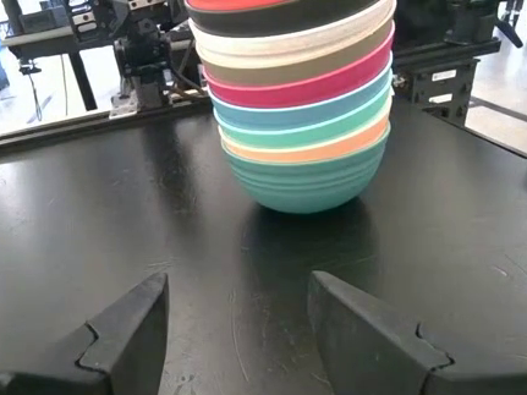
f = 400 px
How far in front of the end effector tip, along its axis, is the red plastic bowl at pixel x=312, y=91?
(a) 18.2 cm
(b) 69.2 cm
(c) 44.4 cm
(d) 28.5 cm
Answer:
a
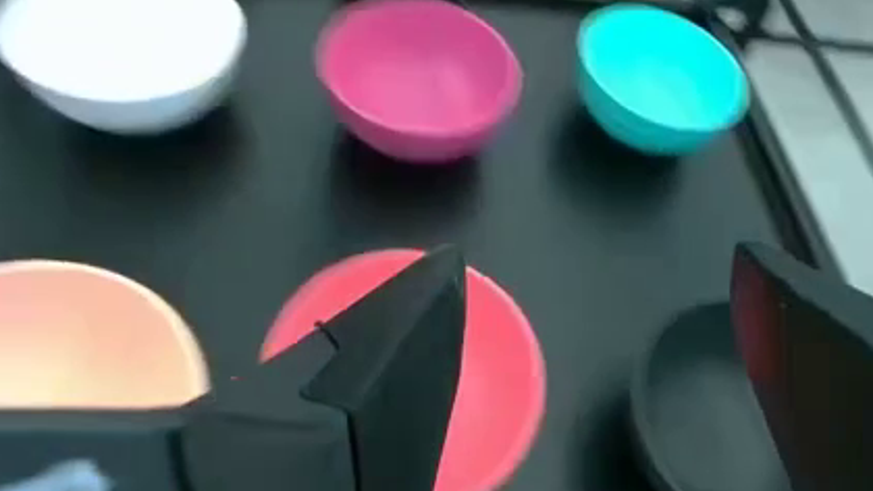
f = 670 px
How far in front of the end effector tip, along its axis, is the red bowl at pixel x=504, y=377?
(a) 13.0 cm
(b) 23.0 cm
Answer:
b
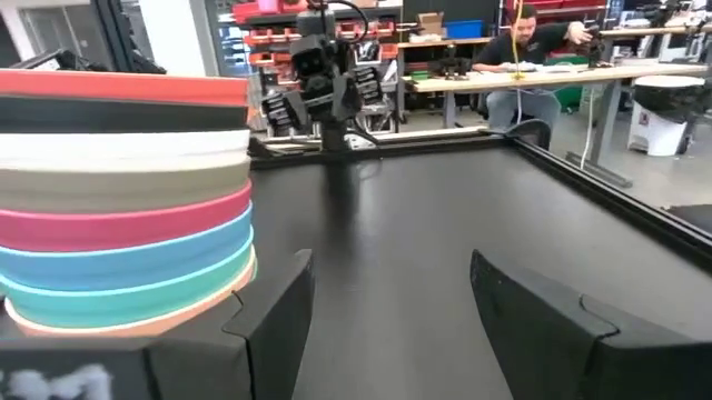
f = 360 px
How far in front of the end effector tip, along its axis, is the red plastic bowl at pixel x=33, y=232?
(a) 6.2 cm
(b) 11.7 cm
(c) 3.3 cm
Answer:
a
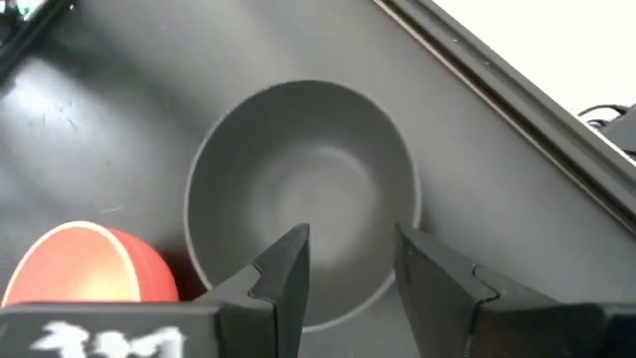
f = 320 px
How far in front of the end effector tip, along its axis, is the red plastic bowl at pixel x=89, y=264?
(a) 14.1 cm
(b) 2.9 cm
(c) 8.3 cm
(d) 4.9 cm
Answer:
a
